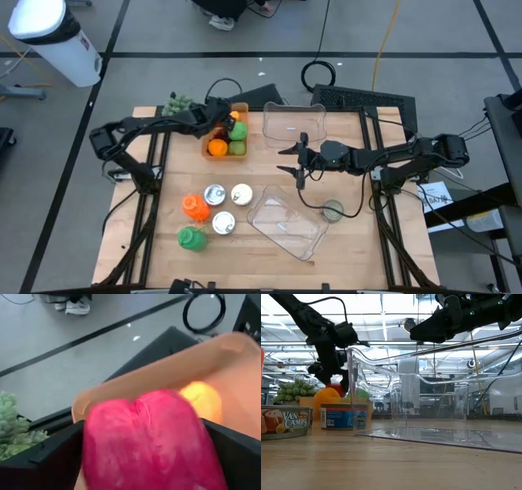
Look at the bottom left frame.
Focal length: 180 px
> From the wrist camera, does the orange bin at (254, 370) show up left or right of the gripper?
right
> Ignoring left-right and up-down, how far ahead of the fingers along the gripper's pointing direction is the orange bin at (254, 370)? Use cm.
7.3 centimetres
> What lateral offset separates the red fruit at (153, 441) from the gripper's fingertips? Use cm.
right by 0.3 centimetres
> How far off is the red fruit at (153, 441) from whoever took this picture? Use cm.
7.9 centimetres
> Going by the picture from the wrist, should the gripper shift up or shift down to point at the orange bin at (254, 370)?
up
